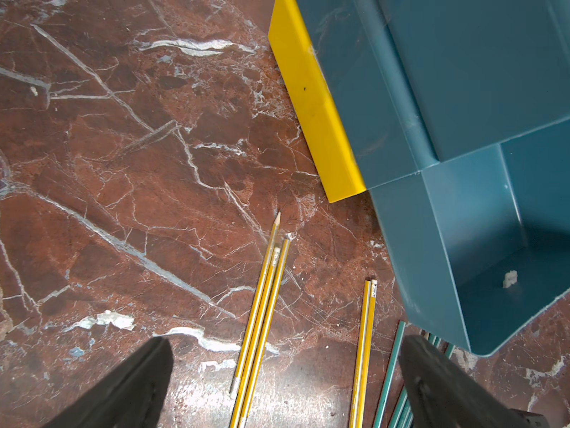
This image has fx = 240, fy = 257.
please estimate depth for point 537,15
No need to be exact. around 8 centimeters
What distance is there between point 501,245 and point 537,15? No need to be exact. around 25 centimeters
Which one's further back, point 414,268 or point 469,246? point 469,246
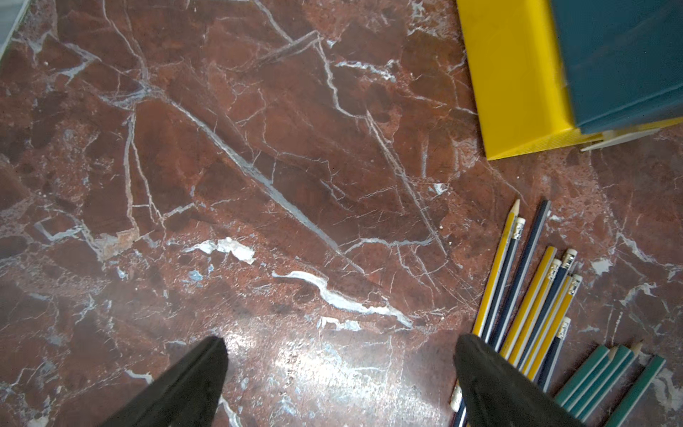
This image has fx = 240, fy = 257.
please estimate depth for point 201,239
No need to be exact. around 20 centimeters
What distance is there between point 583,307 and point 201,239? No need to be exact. around 35 centimeters
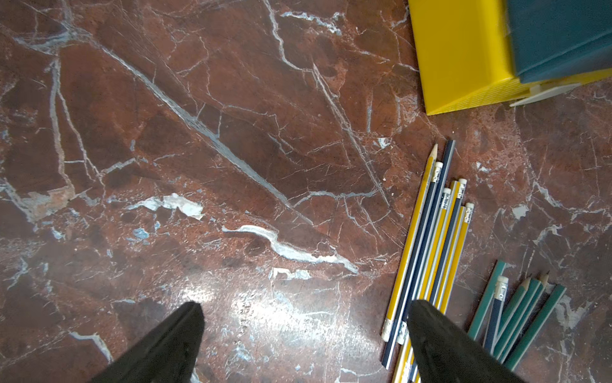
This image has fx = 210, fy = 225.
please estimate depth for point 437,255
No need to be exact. around 21 centimeters
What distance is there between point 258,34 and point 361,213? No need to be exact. around 17 centimeters
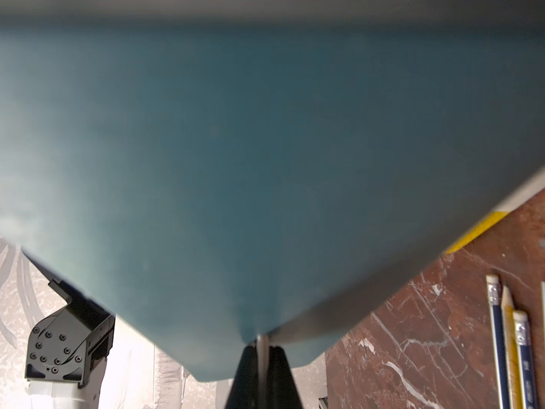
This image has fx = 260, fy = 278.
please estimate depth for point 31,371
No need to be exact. around 25 centimeters
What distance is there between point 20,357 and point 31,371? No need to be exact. around 52 centimeters
